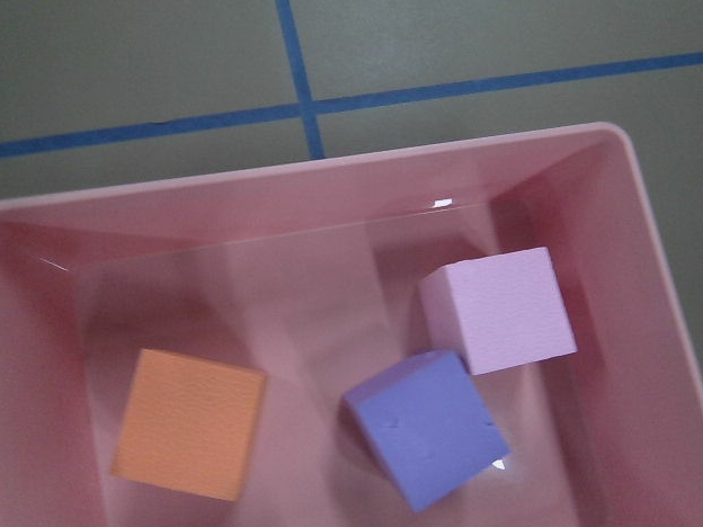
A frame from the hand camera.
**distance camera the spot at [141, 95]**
Approximately 349 mm.

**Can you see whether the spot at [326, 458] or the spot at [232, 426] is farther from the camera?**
The spot at [326, 458], I'd say.

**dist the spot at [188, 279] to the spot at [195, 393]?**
Somewhere around 92 mm.

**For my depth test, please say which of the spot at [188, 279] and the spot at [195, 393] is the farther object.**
The spot at [188, 279] is farther.

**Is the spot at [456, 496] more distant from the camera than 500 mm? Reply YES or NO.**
NO

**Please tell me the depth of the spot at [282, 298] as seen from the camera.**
Somewhere near 337 mm.

